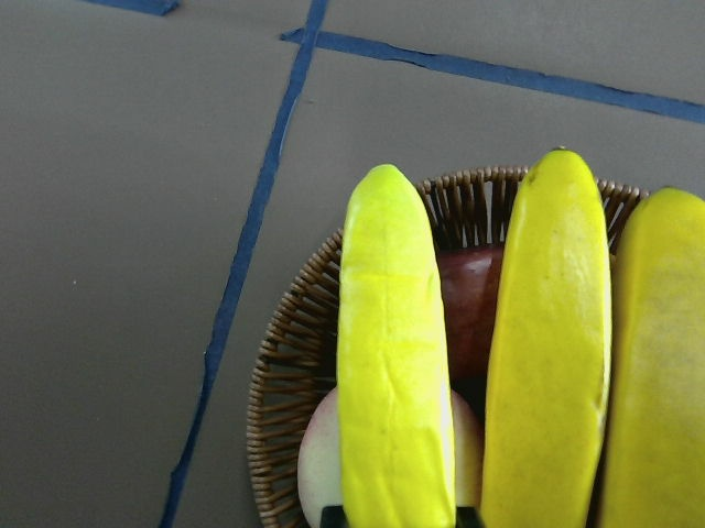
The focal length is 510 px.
From the lens, the spot at x=266, y=484 is about 23.0 centimetres away.
Measured from the camera, the spot at x=447, y=128 is 28.1 centimetres away.
The image puts the spot at x=546, y=145 at a depth of 27.2 centimetres.
The straight-line distance between the spot at x=576, y=462 and the spot at x=447, y=128 is 18.5 centimetres.
In the real scene, the spot at x=116, y=216 and the spot at x=266, y=484 are separated by 17.9 centimetres, point to point.
The vector from the spot at x=546, y=145 to the spot at x=274, y=62 has a length of 16.2 centimetres.
When the spot at x=576, y=462 and the spot at x=116, y=216 are compared by distance to the camera, the closer is the spot at x=576, y=462.
The z-distance from the camera to the spot at x=274, y=62 is 29.9 centimetres.
